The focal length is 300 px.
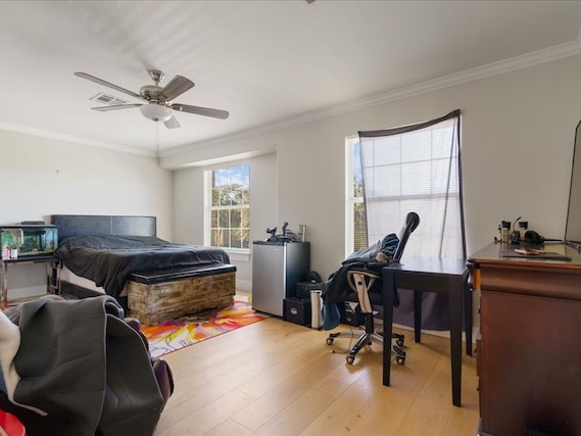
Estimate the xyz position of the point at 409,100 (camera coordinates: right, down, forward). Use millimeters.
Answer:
(1246, -1223, 3139)

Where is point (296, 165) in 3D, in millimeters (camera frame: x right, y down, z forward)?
(84, -690, 4019)

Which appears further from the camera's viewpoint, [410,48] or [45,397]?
[410,48]

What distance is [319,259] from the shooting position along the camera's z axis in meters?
3.81

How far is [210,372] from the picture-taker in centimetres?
225

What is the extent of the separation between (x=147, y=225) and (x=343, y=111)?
4179 millimetres

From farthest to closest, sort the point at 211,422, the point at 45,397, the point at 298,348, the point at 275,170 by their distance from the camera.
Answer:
the point at 275,170 > the point at 298,348 > the point at 211,422 > the point at 45,397

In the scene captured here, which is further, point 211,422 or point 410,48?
point 410,48

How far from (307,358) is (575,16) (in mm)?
3118

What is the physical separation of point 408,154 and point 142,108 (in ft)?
8.54

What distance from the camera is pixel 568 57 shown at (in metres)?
2.38

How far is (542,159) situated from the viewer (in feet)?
8.05

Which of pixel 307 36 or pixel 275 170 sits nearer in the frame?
pixel 307 36

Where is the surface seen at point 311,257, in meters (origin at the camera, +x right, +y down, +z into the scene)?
(0.28, 0.51, 3.87)

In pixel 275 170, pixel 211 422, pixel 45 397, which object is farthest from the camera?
pixel 275 170

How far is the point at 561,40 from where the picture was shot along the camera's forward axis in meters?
2.28

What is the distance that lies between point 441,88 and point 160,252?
11.6 ft

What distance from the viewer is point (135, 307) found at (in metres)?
3.34

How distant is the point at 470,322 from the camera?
98.0 inches

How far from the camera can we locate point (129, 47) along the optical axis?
2427 mm

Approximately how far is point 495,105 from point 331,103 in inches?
64.9

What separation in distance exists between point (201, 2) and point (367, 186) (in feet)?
7.39

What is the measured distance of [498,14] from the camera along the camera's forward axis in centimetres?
203
